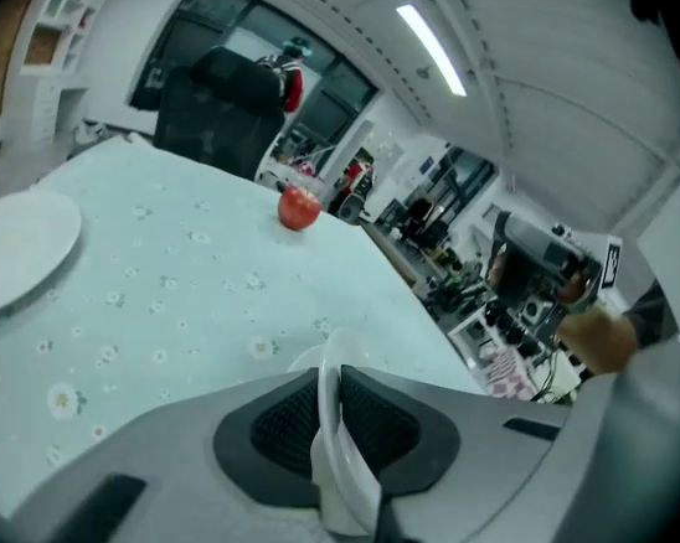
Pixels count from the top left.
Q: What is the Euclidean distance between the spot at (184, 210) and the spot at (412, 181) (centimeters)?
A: 500.5
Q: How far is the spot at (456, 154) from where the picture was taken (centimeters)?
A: 445.1
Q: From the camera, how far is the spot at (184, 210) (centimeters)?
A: 19.8
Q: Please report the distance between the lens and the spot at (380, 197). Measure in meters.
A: 3.668
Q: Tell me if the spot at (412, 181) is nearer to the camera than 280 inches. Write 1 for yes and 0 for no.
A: 1
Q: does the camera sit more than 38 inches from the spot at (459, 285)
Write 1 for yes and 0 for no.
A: 1
